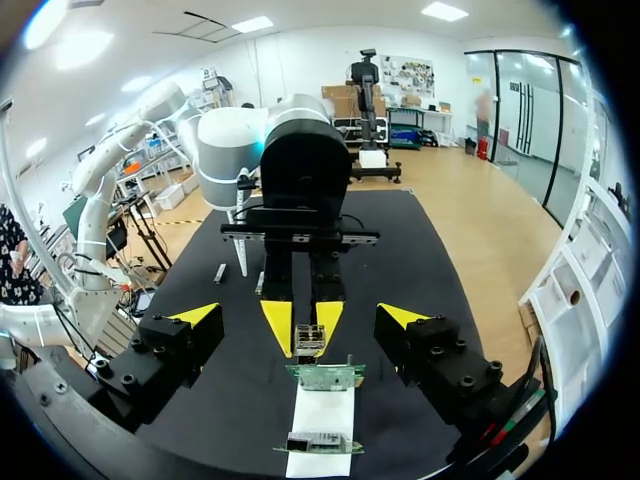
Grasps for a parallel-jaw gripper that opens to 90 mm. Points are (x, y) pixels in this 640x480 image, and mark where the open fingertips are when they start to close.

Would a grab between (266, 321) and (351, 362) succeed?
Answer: Yes

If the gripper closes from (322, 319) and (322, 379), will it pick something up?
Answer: Yes

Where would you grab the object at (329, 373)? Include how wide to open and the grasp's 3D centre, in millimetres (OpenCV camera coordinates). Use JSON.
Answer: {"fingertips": [[272, 354], [334, 347]], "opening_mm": 48, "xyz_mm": [-2, 90, 141]}

